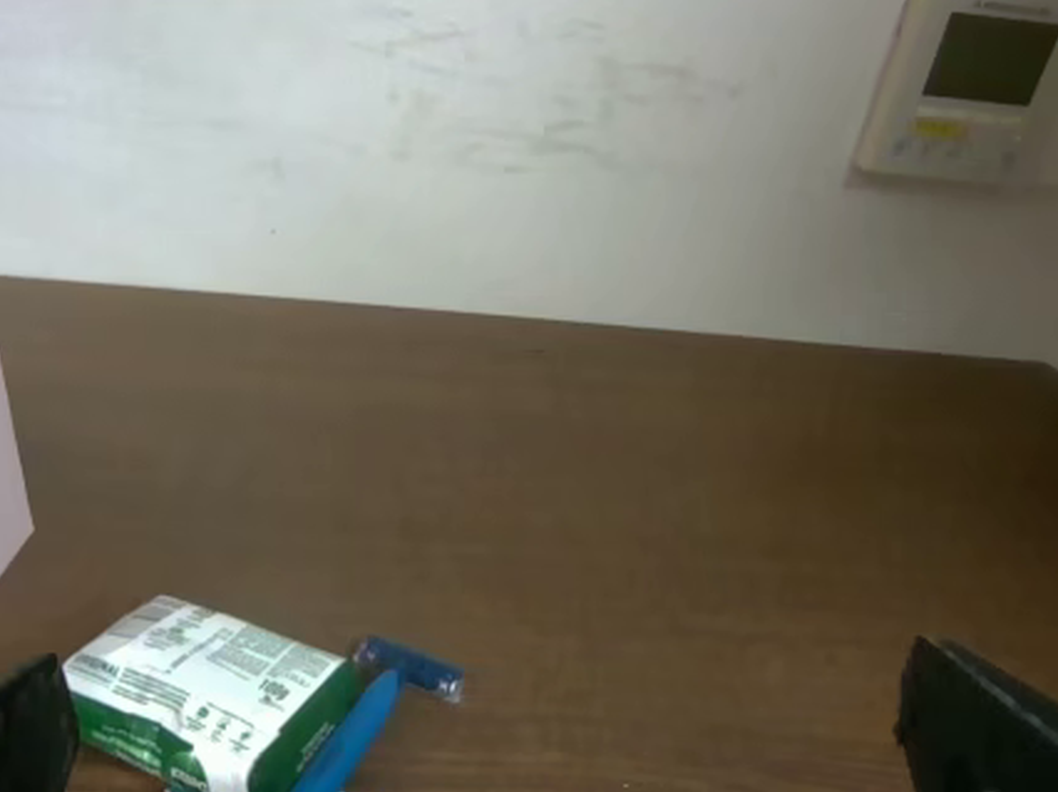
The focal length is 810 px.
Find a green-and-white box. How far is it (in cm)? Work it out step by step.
Position in the image: (212, 701)
Edge pixels: (162, 778), (240, 622)
Span in the image = √((240 − 162)² + (778 − 622)²) = 174 px
Actual span ≈ 5.3 cm
Depth = focal length × actual span / span in the image = 810 × 5.3 / 174 = 24.7 cm
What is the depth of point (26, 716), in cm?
8.0
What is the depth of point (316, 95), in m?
0.547
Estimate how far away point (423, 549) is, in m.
0.379
